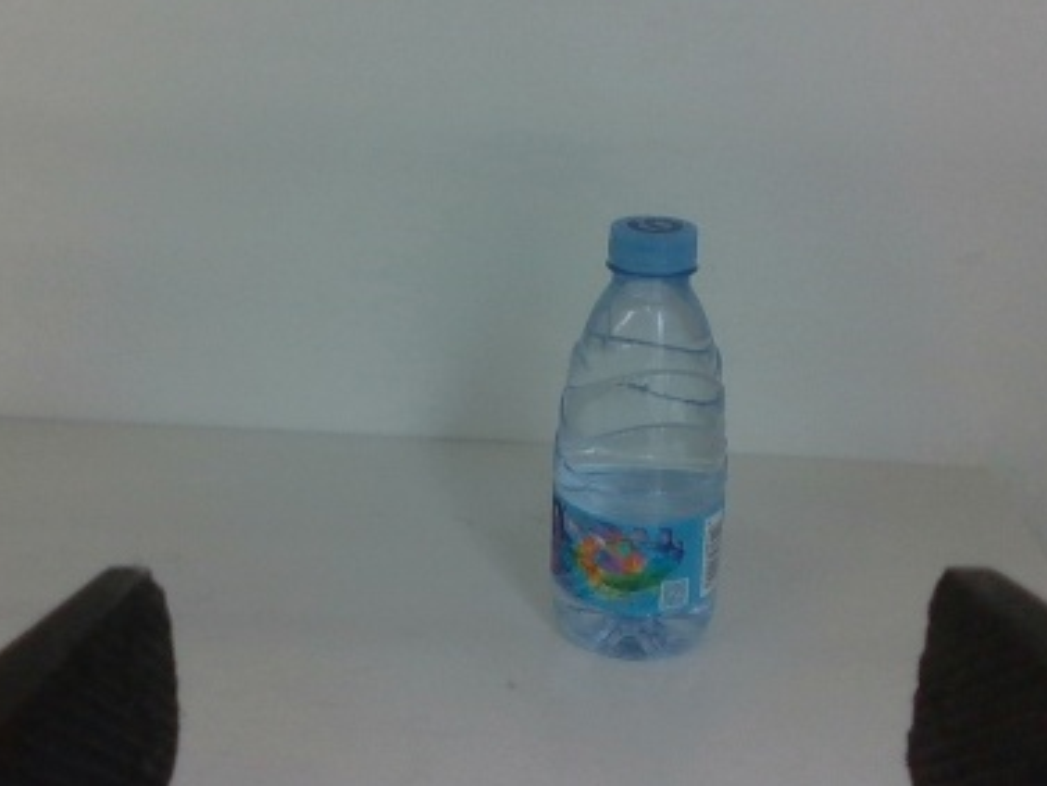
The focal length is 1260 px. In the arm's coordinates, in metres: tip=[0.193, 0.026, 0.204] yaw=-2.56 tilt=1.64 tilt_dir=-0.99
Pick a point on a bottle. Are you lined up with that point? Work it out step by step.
Bottle: at (640, 465)
Spot straight below the gripper: below the picture
Offset right in the picture ≈ 0.051 m
Offset up in the picture ≈ 0.320 m
Picture right, in the arm's axes = (cos(yaw), sin(yaw)) = (cos(-2.56), sin(-2.56)) = (-0.836, -0.549)
Picture up, in the arm's axes = (-sin(yaw), cos(yaw)) = (0.549, -0.836)
Move = offset right * picture right + offset up * picture up = 0.051 * (-0.836, -0.549) + 0.320 * (0.549, -0.836) = (0.133, -0.296) m
Goal = tip + move = (0.193, 0.026) + (0.133, -0.296) = (0.326, -0.270) m
Length of the move = sqrt(0.133^2 + (-0.296)^2) = 0.325 m
Lined up (within 0.02 m)? 0.325 >= 0.02, so no
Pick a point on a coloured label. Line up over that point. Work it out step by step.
Coloured label: at (640, 567)
Spot straight below the gripper: below the picture
Offset right in the picture ≈ 0.053 m
Offset up in the picture ≈ 0.316 m
Picture right, in the arm's axes = (cos(yaw), sin(yaw)) = (cos(-2.56), sin(-2.56)) = (-0.836, -0.549)
Picture up, in the arm's axes = (-sin(yaw), cos(yaw)) = (0.549, -0.836)
Move = offset right * picture right + offset up * picture up = 0.053 * (-0.836, -0.549) + 0.316 * (0.549, -0.836) = (0.129, -0.293) m
Goal = tip + move = (0.193, 0.026) + (0.129, -0.293) = (0.322, -0.267) m
Length of the move = sqrt(0.129^2 + (-0.293)^2) = 0.320 m
Lined up before moving (within 0.02 m)? 0.320 >= 0.02, so no
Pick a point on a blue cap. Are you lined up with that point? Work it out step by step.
Blue cap: at (651, 248)
Spot straight below the gripper: below the picture
Offset right in the picture ≈ 0.050 m
Offset up in the picture ≈ 0.322 m
Picture right, in the arm's axes = (cos(yaw), sin(yaw)) = (cos(-2.56), sin(-2.56)) = (-0.836, -0.549)
Picture up, in the arm's axes = (-sin(yaw), cos(yaw)) = (0.549, -0.836)
Move = offset right * picture right + offset up * picture up = 0.050 * (-0.836, -0.549) + 0.322 * (0.549, -0.836) = (0.135, -0.297) m
Goal = tip + move = (0.193, 0.026) + (0.135, -0.297) = (0.328, -0.271) m
Length of the move = sqrt(0.135^2 + (-0.297)^2) = 0.326 m
Lined up (within 0.02 m)? 0.326 >= 0.02, so no
